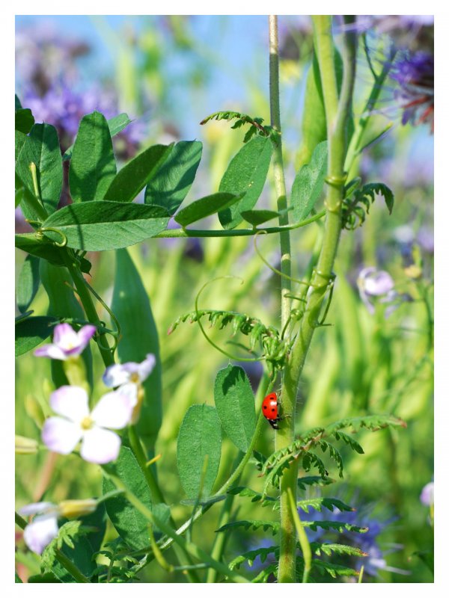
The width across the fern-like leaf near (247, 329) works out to 0.6 centimeters.
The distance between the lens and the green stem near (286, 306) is 20.4 centimeters.
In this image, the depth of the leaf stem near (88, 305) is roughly 19.6 centimeters.
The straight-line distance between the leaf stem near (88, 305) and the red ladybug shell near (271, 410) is 4.0 centimeters.
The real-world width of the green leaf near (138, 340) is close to 0.9 centimeters.
